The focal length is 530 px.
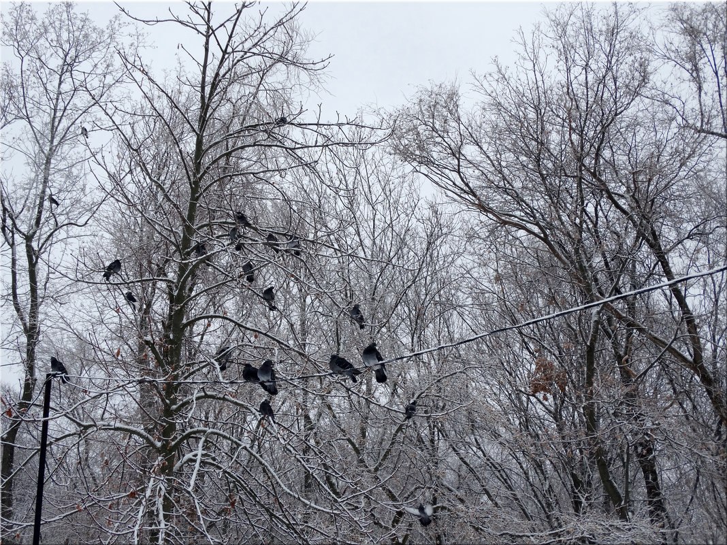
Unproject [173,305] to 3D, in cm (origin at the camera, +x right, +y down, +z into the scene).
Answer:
(-188, 32, 527)

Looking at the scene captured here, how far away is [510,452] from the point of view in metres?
8.78

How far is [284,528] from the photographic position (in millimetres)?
4816

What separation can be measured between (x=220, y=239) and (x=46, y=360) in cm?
472

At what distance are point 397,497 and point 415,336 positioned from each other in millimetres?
3238

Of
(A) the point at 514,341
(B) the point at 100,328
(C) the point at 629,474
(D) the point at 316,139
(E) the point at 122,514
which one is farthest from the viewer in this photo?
(A) the point at 514,341

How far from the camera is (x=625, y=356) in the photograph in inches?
312

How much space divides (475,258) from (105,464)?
8375mm

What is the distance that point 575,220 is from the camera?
27.3 ft

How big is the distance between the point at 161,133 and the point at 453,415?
6.18 meters

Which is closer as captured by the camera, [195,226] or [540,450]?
[195,226]

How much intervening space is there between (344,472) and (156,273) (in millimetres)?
3706

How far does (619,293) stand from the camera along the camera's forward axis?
834 cm

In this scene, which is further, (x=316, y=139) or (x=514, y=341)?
(x=514, y=341)

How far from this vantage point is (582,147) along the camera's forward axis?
26.8ft

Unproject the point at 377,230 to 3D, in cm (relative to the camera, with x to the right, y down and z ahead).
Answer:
(32, -97, 1223)

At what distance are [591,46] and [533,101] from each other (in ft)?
3.92

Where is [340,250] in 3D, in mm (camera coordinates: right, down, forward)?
(-236, -225, 5344)

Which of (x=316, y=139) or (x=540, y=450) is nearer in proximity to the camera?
(x=316, y=139)

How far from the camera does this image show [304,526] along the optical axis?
480 cm

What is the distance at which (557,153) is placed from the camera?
28.6 feet

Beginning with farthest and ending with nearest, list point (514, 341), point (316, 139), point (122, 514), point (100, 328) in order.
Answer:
point (514, 341)
point (100, 328)
point (316, 139)
point (122, 514)

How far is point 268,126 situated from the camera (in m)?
5.33
